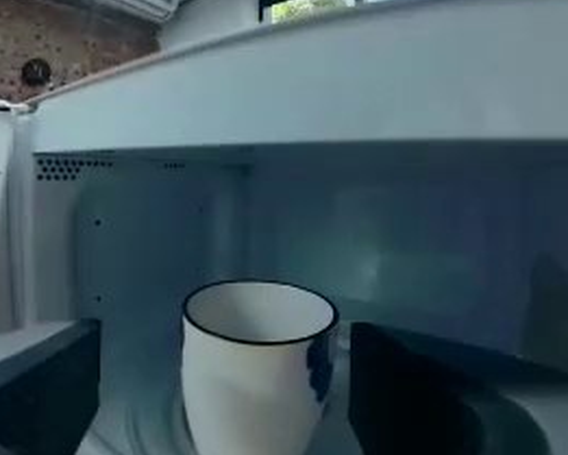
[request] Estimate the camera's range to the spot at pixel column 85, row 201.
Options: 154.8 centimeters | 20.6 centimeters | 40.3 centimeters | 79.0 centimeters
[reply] 20.6 centimeters
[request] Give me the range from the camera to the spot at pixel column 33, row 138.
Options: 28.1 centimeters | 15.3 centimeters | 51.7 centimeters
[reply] 15.3 centimeters
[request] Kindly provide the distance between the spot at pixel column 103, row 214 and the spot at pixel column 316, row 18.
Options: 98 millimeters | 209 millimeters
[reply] 209 millimeters
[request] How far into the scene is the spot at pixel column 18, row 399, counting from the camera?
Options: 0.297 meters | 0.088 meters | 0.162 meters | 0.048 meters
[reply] 0.048 meters
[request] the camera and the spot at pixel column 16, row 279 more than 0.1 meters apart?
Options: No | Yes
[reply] Yes
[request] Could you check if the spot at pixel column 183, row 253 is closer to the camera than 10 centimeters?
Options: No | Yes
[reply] No
